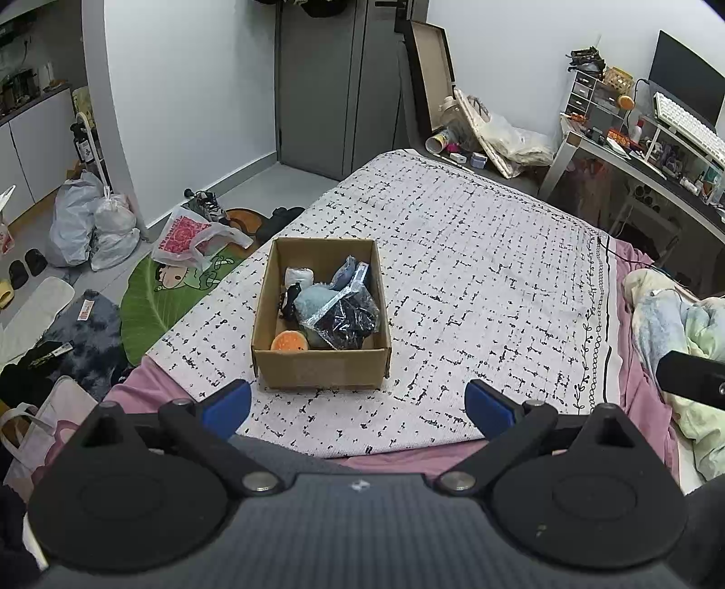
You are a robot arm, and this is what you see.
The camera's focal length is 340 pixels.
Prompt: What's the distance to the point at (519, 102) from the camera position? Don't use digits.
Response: One thousand thirty-two millimetres

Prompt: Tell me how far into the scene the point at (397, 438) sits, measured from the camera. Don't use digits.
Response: Three hundred sixty-eight millimetres

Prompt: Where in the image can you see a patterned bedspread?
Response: (476, 281)

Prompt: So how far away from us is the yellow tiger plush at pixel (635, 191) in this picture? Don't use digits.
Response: Not in view

